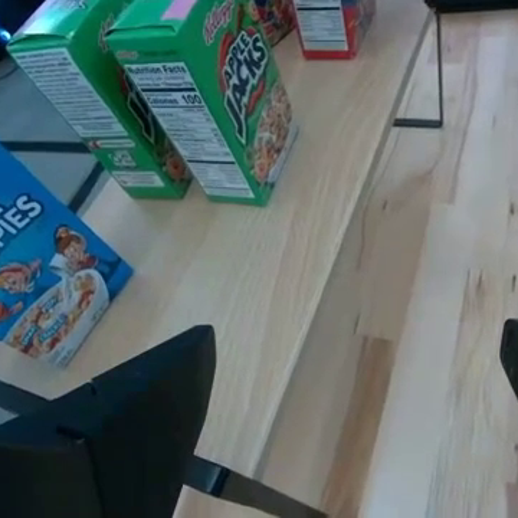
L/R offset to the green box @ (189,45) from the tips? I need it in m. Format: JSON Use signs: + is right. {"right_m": -0.068}
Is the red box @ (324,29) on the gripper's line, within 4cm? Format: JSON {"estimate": false}
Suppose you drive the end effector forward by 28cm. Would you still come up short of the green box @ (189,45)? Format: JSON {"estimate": false}
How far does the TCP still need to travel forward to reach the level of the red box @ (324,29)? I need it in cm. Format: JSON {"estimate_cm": 29.0}
